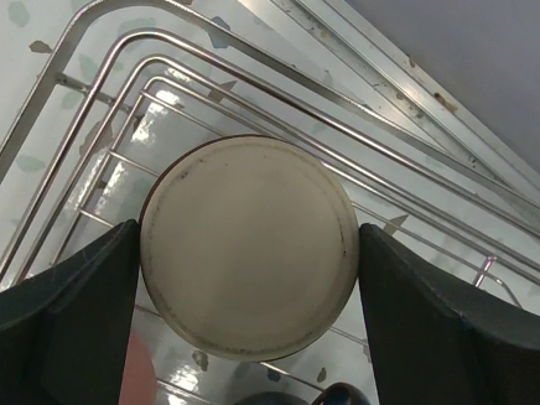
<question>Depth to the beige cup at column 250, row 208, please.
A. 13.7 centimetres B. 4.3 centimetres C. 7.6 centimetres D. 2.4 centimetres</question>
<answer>A. 13.7 centimetres</answer>
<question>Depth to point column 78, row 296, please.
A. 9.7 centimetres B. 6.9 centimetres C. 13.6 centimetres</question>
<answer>A. 9.7 centimetres</answer>
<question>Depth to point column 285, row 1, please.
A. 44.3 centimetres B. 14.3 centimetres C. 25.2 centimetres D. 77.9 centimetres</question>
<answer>C. 25.2 centimetres</answer>
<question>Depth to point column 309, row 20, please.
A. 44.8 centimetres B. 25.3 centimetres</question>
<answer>B. 25.3 centimetres</answer>
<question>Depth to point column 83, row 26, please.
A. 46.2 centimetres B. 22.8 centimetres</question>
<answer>B. 22.8 centimetres</answer>
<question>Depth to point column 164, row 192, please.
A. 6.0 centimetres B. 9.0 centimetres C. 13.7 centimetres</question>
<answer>C. 13.7 centimetres</answer>
